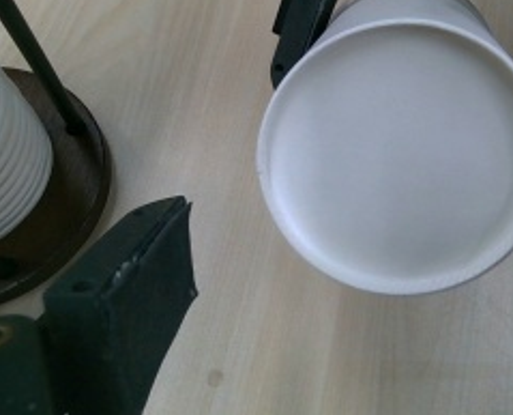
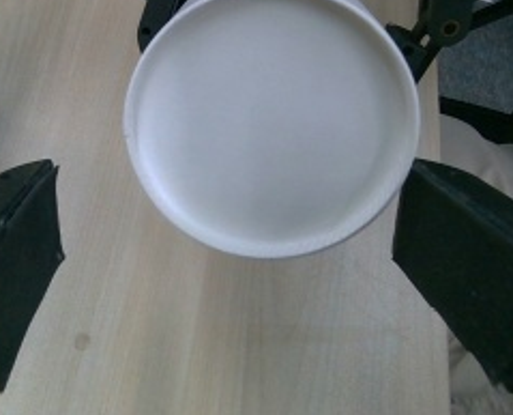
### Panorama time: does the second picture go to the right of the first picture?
yes

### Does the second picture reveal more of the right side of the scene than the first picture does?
yes

